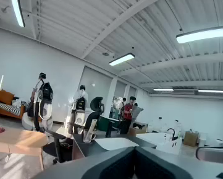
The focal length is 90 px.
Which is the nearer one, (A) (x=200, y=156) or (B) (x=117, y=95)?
(A) (x=200, y=156)

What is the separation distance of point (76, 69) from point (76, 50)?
74.2 cm

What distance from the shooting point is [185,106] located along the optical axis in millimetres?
3824

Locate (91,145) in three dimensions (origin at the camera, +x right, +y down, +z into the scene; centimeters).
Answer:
(-18.4, 44.7, 68.8)

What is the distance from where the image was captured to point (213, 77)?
7.118 feet

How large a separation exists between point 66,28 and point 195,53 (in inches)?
142.99

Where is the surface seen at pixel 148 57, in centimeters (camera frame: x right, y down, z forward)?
(117.4, -109.4, 286.2)

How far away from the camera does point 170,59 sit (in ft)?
8.146

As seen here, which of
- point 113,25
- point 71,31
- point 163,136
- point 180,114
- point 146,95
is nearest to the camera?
point 163,136

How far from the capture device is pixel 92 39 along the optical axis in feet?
9.380

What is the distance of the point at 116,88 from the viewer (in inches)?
201.23

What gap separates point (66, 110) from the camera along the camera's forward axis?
3646mm

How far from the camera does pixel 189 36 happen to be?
1.193 metres

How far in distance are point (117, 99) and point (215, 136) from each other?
17.688 feet

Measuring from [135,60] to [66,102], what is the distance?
10.140 ft

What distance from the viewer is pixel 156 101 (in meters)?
5.071

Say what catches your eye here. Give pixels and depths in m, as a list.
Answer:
- cup (91, 131): 0.752 m

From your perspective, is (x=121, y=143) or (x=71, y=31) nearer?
(x=121, y=143)
